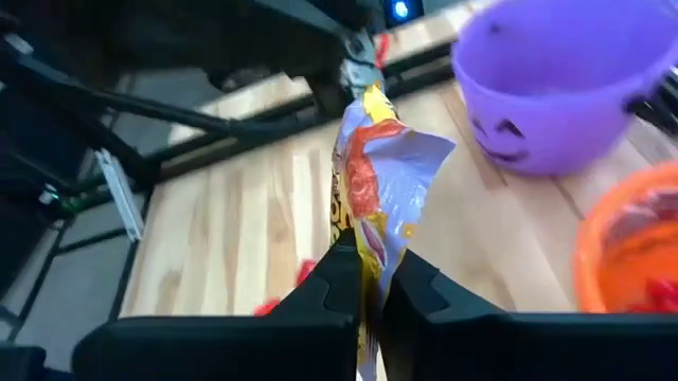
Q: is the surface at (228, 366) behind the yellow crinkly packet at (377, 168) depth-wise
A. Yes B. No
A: B
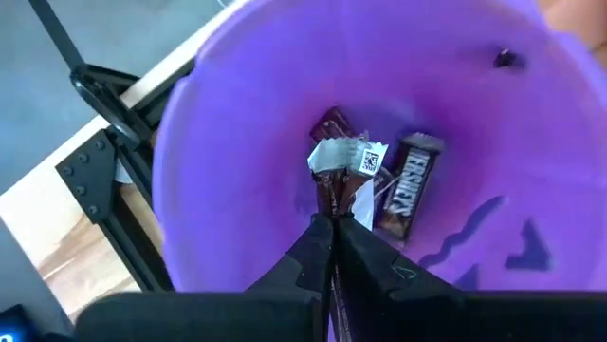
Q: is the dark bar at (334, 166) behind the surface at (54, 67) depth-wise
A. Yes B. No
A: B
